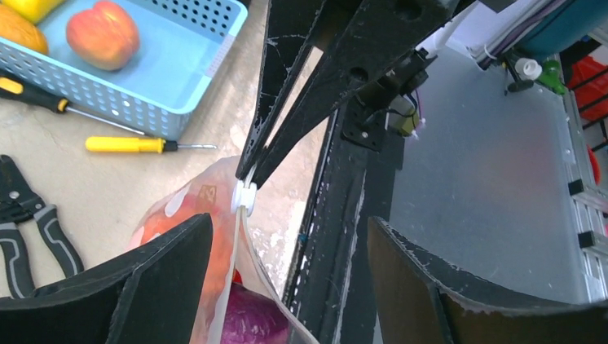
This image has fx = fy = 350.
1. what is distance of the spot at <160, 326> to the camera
3.7 inches.
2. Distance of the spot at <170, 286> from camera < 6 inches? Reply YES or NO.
YES.
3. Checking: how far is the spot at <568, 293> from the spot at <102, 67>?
30.5 inches.
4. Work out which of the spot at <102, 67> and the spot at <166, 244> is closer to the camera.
The spot at <166, 244>.
